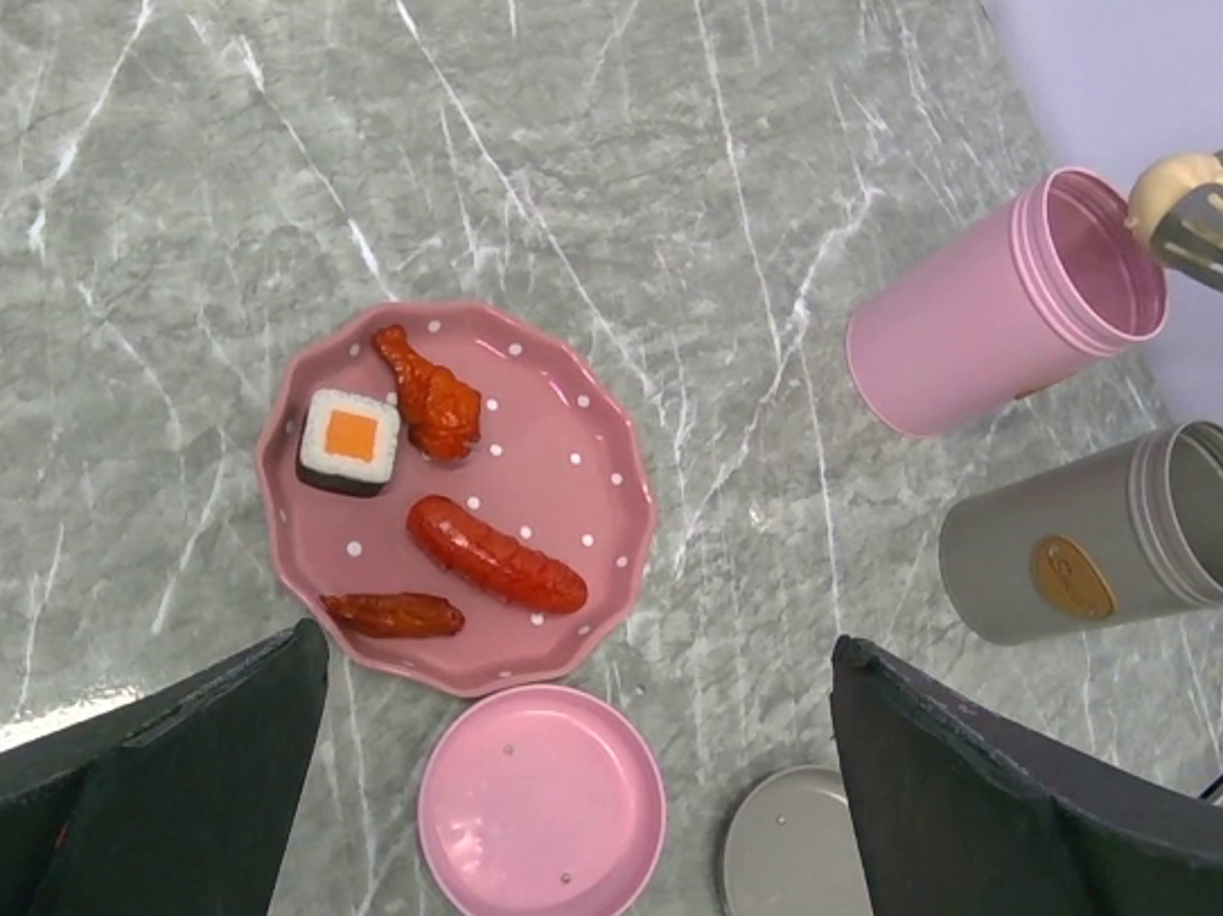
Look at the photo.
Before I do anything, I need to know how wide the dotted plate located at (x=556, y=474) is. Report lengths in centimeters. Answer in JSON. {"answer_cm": 19.2}
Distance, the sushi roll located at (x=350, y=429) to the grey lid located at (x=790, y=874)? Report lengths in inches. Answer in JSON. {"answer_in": 12.6}
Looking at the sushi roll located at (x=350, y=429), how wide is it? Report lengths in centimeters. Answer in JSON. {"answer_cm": 4.1}
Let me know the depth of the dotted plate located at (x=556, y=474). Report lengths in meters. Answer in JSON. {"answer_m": 0.461}
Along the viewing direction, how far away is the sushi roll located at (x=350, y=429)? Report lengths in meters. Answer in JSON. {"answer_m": 0.394}
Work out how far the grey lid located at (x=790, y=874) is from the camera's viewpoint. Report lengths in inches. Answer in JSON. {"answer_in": 18.5}
